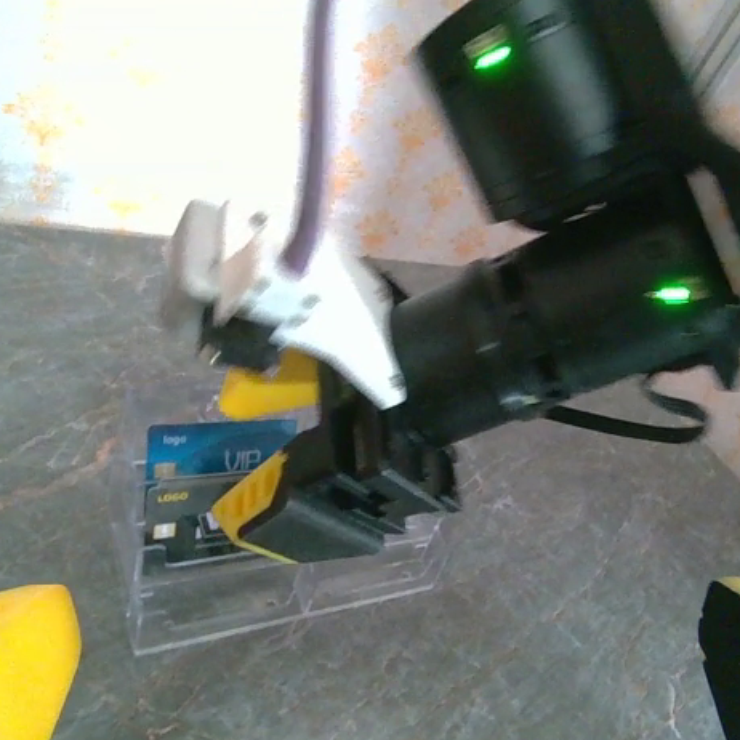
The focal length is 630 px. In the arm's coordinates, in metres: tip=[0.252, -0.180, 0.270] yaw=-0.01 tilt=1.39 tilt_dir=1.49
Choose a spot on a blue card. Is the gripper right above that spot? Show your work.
Blue card: pixel (196, 447)
Spot straight below the gripper: below the picture
Offset right in the picture ≈ -0.039 m
Offset up in the picture ≈ 0.191 m
Picture right, in the arm's axes = (cos(yaw), sin(yaw)) = (cos(-0.01), sin(-0.01)) = (1.000, -0.010)
Picture up, in the arm's axes = (-sin(yaw), cos(yaw)) = (0.010, 1.000)
Move = offset right * picture right + offset up * picture up = -0.039 * (1.000, -0.010) + 0.191 * (0.010, 1.000) = (-0.037, 0.191) m
New position = tip + move = (0.252, -0.180) + (-0.037, 0.191) = (0.215, 0.011) m
Distance to move = sqrt((-0.037)^2 + 0.191^2) = 0.195 m
Lined up (within 0.02 m)? 0.195 >= 0.02, so no
